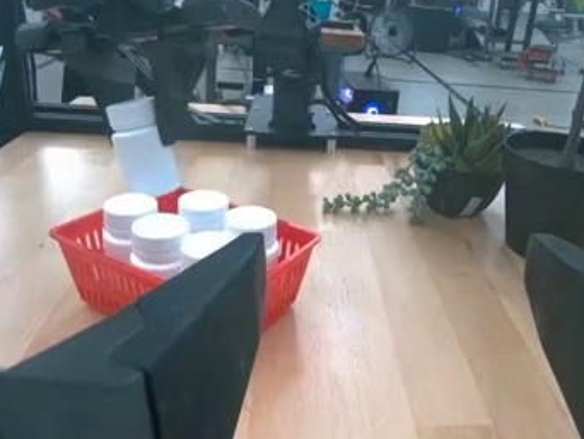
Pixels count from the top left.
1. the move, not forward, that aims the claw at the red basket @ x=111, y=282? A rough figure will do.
Needs 6 inches left and 5 inches down to point at the red basket @ x=111, y=282.
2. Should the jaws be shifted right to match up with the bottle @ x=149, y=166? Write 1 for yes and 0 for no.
0
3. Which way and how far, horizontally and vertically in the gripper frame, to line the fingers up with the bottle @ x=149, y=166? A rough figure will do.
To line the gripper up with the bottle @ x=149, y=166 in its own frame, it should move 6 inches left and 3 inches down.
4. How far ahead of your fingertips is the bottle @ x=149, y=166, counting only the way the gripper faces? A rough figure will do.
Estimated 11 inches.
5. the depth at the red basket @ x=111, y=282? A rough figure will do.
The depth is 14 inches.
